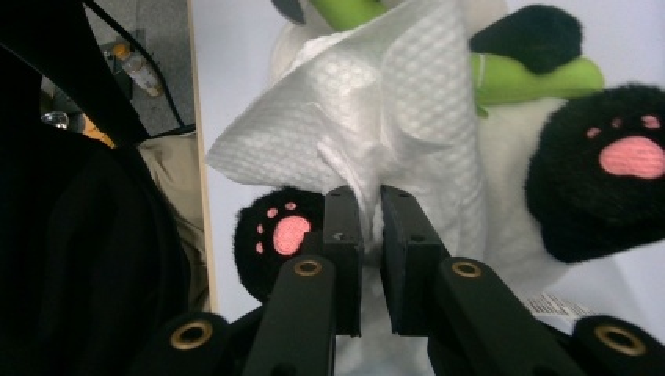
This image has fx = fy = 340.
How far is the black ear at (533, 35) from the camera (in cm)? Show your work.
Actual span ≈ 3.3 cm
Edges: (495, 22), (581, 52)
Span in pixels = √((581 − 495)² + (52 − 22)²) = 91 px
Depth = focal length × actual span ÷ span in pixels = 340 × 3.3 ÷ 91 = 12.3 cm
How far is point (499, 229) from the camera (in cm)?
11.2
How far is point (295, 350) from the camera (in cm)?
4.9
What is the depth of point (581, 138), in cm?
9.7
